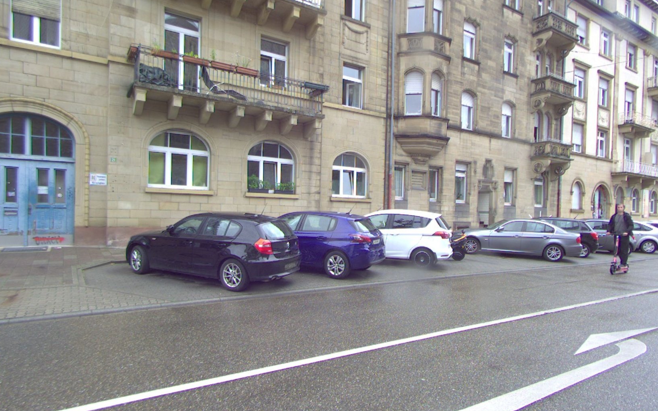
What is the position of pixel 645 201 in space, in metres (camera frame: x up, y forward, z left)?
(0.30, 34.97, -26.99)

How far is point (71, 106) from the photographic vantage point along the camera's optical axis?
444 inches

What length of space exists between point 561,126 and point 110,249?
90.7 feet

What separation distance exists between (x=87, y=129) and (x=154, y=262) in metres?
5.84

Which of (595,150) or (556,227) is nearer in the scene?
(556,227)

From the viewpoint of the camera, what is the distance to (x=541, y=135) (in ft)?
85.5

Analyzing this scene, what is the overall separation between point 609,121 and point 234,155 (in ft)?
98.8

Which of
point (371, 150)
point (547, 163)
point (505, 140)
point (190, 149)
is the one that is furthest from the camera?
point (547, 163)

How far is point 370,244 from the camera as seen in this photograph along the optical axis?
9.35 m

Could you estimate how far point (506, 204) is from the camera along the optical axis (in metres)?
23.5

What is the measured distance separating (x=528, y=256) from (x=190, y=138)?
12.7 meters

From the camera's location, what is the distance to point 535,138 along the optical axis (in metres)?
25.4

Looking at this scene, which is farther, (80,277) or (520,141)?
(520,141)

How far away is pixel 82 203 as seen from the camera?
37.5 ft

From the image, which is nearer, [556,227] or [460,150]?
[556,227]

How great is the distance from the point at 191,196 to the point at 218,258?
5.99 m

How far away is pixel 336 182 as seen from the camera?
17.1 m

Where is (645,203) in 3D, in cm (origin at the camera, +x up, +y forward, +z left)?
(17, 3538, -2730)

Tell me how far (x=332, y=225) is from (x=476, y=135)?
15.5m

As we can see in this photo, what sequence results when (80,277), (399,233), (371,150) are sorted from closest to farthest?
1. (80,277)
2. (399,233)
3. (371,150)

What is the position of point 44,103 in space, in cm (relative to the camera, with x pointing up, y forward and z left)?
(277, 1089, 807)

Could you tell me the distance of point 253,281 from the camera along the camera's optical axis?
7.99m

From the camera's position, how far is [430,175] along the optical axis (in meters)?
20.8
